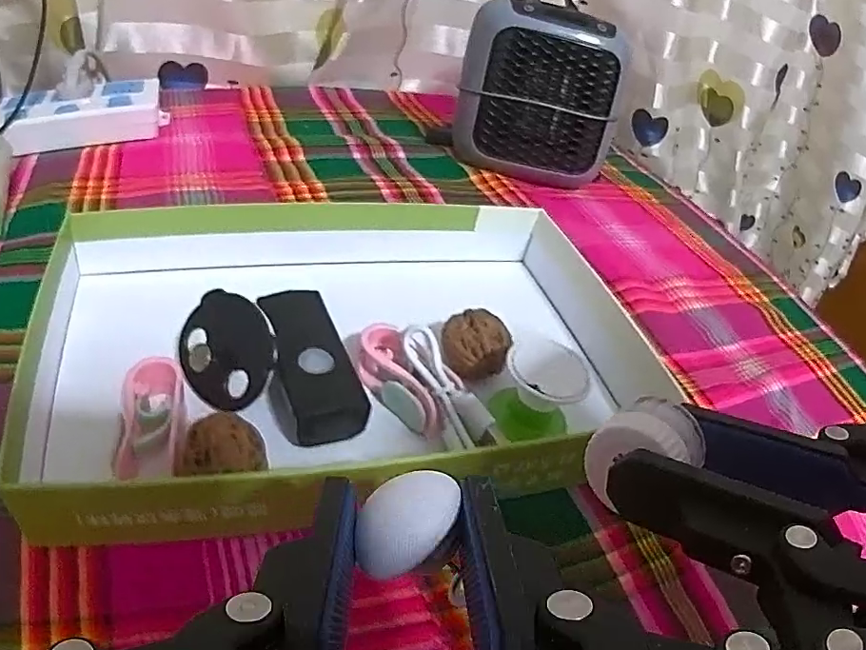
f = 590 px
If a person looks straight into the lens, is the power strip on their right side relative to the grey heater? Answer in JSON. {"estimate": "yes"}
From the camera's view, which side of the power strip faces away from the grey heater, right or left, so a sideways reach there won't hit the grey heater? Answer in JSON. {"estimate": "left"}
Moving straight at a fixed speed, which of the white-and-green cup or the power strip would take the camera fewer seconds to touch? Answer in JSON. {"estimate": "the white-and-green cup"}
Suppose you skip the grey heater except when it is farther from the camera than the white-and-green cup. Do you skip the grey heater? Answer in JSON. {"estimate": "no"}
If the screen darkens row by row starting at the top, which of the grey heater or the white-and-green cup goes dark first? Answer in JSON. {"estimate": "the grey heater"}
